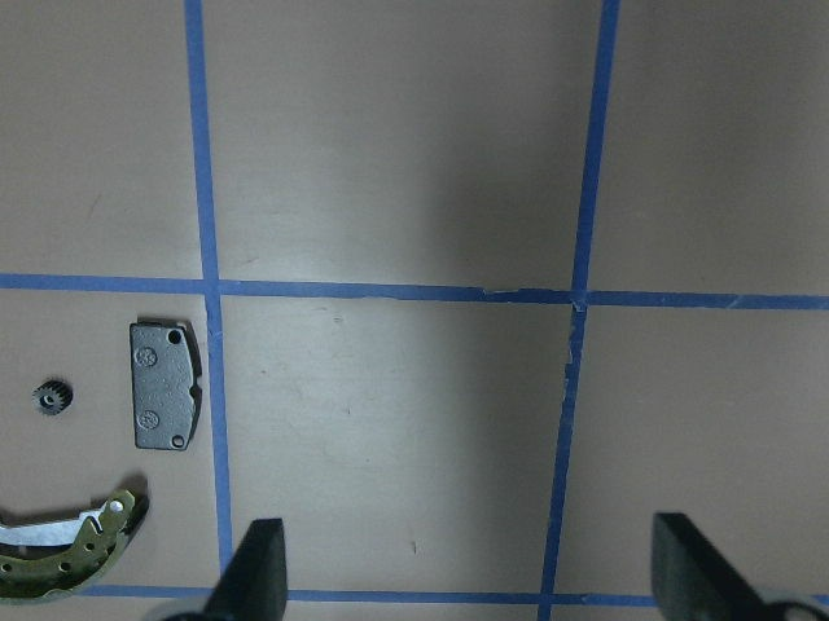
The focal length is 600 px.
1. Would a move to the left bring the gripper in line with the small dark bearing gear?
Yes
2. How far does the arm still need to advance before the fingertips are even with the small dark bearing gear? Measure in cm.
23.9
